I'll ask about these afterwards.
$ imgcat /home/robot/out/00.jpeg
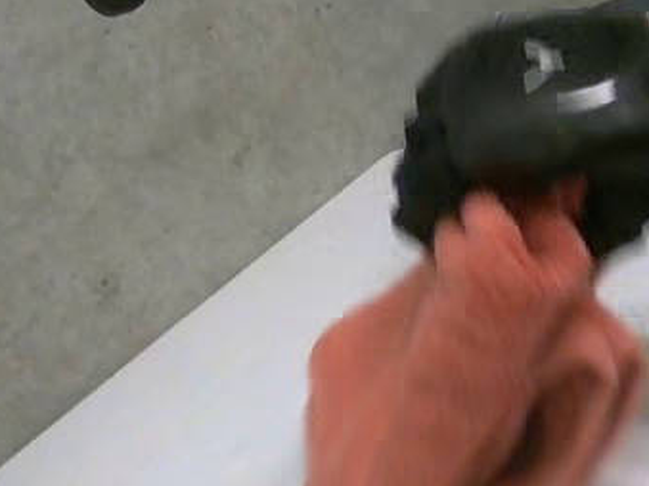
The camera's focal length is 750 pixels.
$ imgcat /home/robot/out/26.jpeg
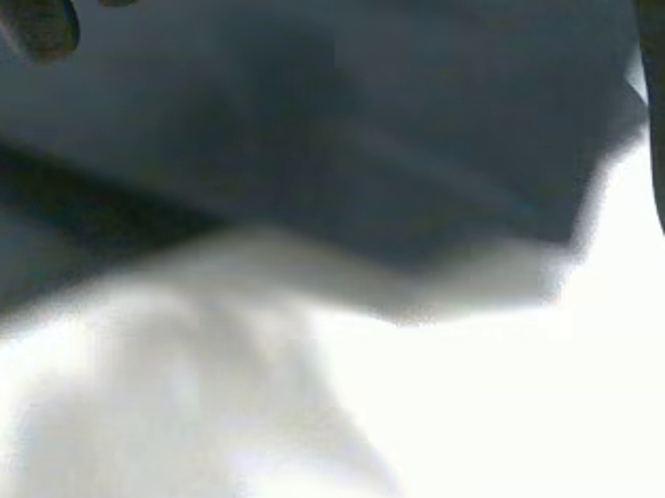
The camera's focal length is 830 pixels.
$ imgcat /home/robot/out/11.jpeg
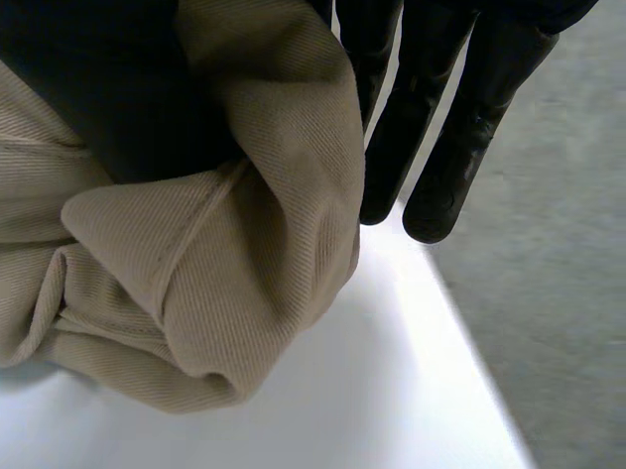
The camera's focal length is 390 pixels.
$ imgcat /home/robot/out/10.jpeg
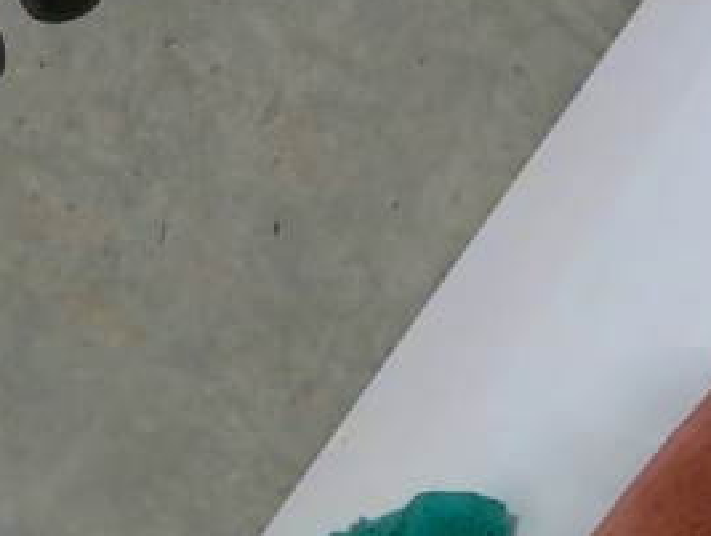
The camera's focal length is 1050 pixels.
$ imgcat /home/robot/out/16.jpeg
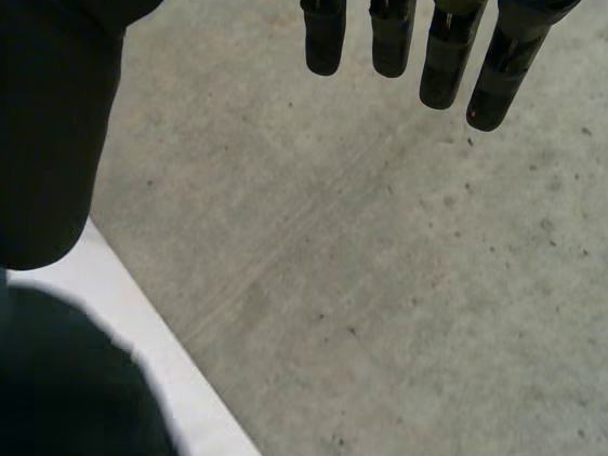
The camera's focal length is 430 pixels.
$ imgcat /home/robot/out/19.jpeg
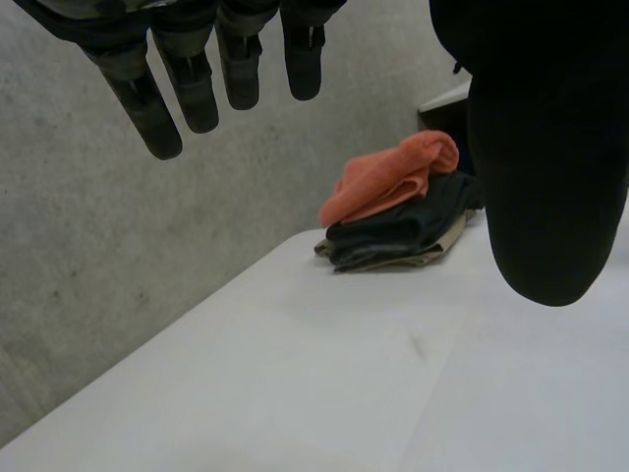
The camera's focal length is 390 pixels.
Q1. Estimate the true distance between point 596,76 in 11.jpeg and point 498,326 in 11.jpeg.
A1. 349 mm.

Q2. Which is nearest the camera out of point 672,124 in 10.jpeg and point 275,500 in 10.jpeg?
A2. Point 672,124 in 10.jpeg.

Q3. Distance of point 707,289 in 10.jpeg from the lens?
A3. 332 mm.

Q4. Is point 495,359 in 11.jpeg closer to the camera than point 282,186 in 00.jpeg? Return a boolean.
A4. True

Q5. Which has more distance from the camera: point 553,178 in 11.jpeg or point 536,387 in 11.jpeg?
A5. Point 536,387 in 11.jpeg.

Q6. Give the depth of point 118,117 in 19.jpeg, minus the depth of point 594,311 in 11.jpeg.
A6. 132 mm.

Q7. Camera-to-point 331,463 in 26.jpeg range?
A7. 369 mm.

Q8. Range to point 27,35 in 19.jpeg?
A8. 593 mm.

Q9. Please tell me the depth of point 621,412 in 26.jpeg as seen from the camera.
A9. 372 mm.

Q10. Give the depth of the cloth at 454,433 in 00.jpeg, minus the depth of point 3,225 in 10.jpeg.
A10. -319 mm.

